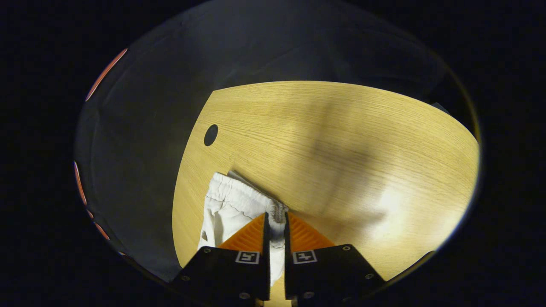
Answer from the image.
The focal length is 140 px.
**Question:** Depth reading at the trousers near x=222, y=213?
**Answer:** 0.175m

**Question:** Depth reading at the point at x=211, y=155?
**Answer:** 0.268m

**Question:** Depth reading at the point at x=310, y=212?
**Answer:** 0.138m

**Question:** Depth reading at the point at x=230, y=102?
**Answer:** 0.289m

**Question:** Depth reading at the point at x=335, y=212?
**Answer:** 0.124m

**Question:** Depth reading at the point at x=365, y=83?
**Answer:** 0.408m

